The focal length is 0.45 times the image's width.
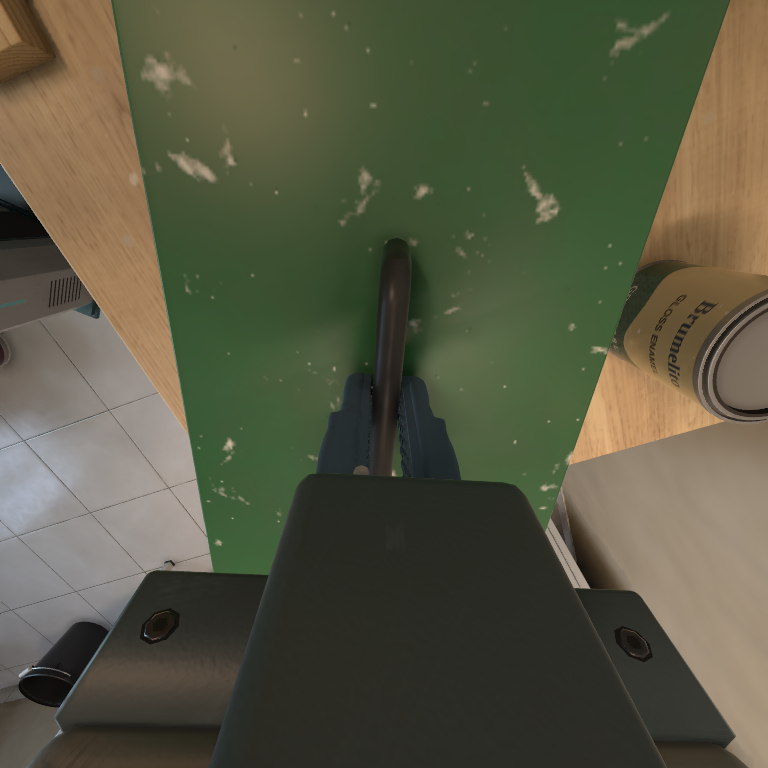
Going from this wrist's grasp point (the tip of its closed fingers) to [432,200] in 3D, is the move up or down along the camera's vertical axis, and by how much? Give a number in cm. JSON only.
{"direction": "up", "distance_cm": 7.7}

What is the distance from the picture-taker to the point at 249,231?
154mm

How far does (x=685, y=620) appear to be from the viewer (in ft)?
2.584

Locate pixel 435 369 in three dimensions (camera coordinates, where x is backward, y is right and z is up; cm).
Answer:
(-17.8, 2.5, 0.7)

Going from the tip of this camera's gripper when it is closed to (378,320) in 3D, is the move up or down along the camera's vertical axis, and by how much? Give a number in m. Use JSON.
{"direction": "up", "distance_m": 0.027}

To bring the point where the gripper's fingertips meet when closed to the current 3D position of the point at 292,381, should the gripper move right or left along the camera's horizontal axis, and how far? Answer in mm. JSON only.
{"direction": "left", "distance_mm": 46}

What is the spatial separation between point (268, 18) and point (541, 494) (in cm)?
24.3

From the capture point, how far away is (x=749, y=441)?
458mm

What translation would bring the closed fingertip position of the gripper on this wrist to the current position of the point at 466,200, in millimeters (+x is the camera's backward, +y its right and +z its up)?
(21, 33, 77)

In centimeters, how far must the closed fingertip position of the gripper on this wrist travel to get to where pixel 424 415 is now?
4.1

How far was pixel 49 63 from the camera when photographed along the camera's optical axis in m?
0.278

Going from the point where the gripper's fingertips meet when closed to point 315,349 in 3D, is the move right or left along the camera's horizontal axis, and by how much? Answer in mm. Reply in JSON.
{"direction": "left", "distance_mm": 33}

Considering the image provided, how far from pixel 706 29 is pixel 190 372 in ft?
0.793

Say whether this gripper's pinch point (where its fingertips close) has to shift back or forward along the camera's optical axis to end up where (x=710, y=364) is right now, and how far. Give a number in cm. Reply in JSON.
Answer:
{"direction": "forward", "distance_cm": 8.0}

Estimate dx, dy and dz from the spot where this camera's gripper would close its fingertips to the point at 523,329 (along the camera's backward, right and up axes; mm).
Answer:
(-1, 64, 28)

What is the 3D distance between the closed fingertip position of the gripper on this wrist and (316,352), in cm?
3.8

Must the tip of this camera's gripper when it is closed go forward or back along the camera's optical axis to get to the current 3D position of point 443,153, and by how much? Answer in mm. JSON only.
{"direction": "back", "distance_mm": 28}

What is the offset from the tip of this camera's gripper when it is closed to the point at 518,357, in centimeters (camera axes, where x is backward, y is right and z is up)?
(-0.6, 6.4, 1.6)

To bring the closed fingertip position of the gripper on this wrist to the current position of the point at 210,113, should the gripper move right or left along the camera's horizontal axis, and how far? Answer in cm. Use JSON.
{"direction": "left", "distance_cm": 6.5}

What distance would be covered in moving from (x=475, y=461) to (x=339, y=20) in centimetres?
19.4
